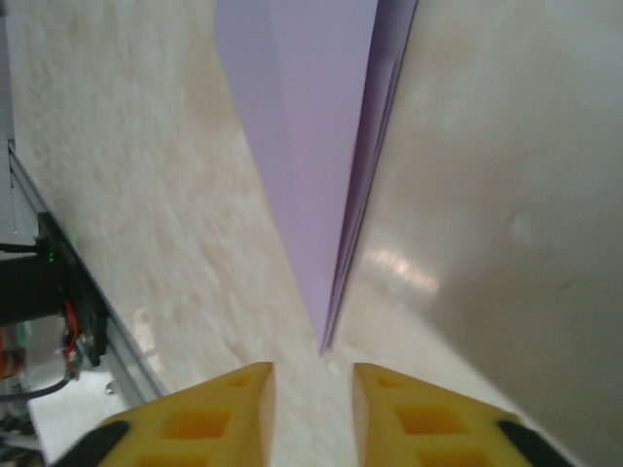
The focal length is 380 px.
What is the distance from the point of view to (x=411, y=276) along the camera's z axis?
0.360 ft

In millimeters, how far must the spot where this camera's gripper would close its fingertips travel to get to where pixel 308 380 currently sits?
59

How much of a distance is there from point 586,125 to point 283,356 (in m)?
0.127

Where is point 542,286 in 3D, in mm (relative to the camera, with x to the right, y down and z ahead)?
(52, 11, 86)

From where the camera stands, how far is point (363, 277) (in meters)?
0.122

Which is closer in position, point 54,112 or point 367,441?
point 367,441

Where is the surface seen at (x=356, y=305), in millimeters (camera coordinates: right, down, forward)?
(15, 22, 126)

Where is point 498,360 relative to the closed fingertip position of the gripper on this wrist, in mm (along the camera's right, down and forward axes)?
(46, -5, 2)

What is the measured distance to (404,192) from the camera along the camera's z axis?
0.108 m

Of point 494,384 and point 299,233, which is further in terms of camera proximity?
point 299,233

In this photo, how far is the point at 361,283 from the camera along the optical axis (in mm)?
123

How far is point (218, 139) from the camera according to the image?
0.170 meters

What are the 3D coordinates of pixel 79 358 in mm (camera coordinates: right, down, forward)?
(-224, 116, 365)

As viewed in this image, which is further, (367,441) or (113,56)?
(113,56)

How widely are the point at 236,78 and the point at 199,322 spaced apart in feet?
0.413

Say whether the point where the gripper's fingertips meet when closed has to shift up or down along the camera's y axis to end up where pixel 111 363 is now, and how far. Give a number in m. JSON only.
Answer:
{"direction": "down", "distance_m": 0.075}

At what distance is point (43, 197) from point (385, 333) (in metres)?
0.474

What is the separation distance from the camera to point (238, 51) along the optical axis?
0.498 feet

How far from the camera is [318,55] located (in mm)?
123

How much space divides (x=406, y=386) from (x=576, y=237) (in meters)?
0.048

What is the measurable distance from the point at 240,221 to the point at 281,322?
0.047 metres

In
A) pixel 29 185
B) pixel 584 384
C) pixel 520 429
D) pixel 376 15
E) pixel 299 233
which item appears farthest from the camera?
pixel 29 185

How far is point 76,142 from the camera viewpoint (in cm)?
32.2

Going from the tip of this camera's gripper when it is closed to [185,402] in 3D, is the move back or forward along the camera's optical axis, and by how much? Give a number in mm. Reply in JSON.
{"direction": "back", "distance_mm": 22}

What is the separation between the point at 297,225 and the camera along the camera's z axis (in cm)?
14.1

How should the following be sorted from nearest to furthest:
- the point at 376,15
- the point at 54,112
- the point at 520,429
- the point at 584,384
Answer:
the point at 520,429
the point at 584,384
the point at 376,15
the point at 54,112

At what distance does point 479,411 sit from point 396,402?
14 mm
